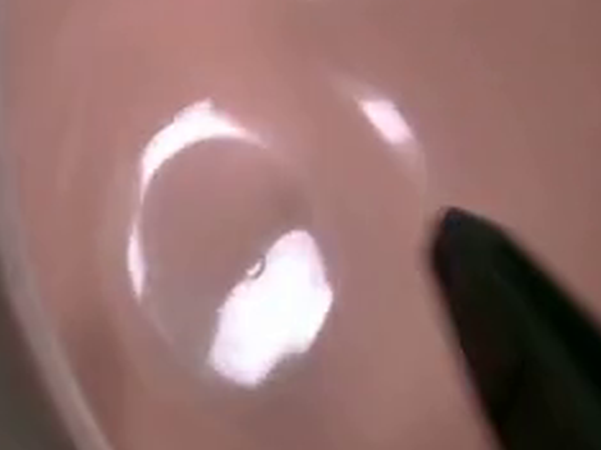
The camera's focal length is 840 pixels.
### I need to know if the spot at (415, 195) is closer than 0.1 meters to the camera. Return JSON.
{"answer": false}

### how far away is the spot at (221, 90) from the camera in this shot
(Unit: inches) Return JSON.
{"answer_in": 7.0}

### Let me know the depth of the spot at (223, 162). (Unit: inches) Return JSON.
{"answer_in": 7.0}

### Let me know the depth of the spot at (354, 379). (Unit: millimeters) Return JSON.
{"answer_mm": 181}

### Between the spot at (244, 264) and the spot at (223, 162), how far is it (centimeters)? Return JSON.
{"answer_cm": 2.2}

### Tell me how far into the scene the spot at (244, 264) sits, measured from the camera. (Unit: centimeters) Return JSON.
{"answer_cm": 17.7}

